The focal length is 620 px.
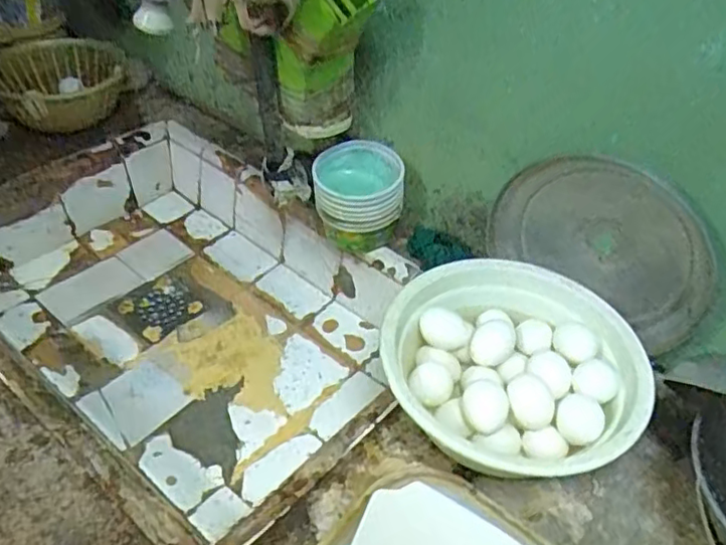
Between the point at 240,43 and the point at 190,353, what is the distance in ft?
1.30

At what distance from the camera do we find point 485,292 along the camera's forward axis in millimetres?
683

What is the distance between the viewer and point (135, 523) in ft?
1.78

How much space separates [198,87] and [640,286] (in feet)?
2.47

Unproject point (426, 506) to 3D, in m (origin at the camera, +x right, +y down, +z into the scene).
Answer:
(0.044, 0.163, 0.434)

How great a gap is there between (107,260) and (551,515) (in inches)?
27.52

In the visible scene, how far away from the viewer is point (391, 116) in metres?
0.80

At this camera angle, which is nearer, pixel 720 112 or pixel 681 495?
pixel 720 112

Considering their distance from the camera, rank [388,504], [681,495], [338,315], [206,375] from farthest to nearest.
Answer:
[338,315], [206,375], [681,495], [388,504]

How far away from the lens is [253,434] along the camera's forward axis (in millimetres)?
741

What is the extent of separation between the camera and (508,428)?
588 millimetres

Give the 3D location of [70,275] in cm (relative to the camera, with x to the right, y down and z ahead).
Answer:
(-42.1, 0.4, 89.9)

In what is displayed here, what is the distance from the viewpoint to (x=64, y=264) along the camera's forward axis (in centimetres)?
90.8

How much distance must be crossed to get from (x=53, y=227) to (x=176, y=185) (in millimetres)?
206

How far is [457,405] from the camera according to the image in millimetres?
603

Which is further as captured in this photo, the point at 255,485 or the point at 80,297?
the point at 80,297

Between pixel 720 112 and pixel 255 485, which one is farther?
pixel 255 485

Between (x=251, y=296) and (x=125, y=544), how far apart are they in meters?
0.42

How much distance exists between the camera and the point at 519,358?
2.127 feet

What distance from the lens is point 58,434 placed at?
60.2 cm

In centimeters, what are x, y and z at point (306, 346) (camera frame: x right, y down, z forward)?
(-7.6, 9.9, 83.8)

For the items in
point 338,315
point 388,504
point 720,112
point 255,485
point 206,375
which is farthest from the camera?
point 338,315

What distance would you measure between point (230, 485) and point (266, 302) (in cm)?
27.9
